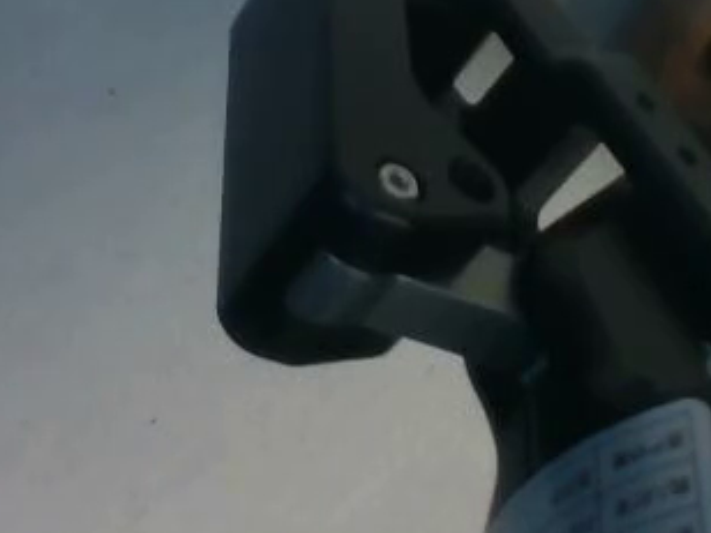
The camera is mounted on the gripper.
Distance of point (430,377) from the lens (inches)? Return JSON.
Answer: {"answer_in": 13.3}
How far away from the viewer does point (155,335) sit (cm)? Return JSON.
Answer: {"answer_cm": 32.3}
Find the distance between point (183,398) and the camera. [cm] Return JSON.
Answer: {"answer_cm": 33.9}
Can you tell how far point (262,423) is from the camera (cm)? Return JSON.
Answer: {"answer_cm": 34.7}
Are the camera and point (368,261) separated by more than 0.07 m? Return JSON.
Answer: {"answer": true}
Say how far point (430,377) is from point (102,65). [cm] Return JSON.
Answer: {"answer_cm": 11.5}
